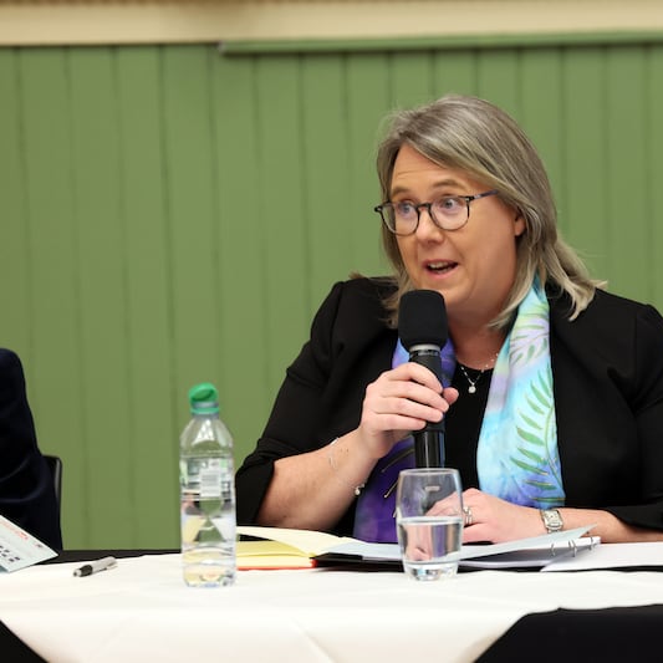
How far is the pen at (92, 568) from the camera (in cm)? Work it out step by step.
Opposite edges: (72, 575), (116, 560)
Actual size across the view: about 5.5 cm
Size in pixels = sqrt((116 - 72)^2 + (575 - 560)^2) = 46 px
Focal length: about 4970 px
Depth = focal length * actual size / size in pixels = 4970 * 5.5 / 46 = 594.2 cm
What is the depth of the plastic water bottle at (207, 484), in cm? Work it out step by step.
Opposite edges: (203, 382), (210, 586)
Actual size across the view: about 23.4 cm
Size in pixels = sqrt((210 - 203)^2 + (586 - 382)^2) = 204 px
Depth = focal length * actual size / size in pixels = 4970 * 23.4 / 204 = 570.1 cm
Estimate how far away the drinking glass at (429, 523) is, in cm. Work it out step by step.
Opposite edges: (429, 468), (429, 580)
Actual size across the view: about 12.8 cm
Size in pixels = 580 - 468 = 112 px
Depth = focal length * actual size / size in pixels = 4970 * 12.8 / 112 = 568.0 cm
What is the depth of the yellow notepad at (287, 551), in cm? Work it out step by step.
Opposite edges: (237, 540), (352, 540)
Actual size across the view: about 13.7 cm
Size in pixels = 352 - 237 = 115 px
Depth = focal length * actual size / size in pixels = 4970 * 13.7 / 115 = 592.1 cm
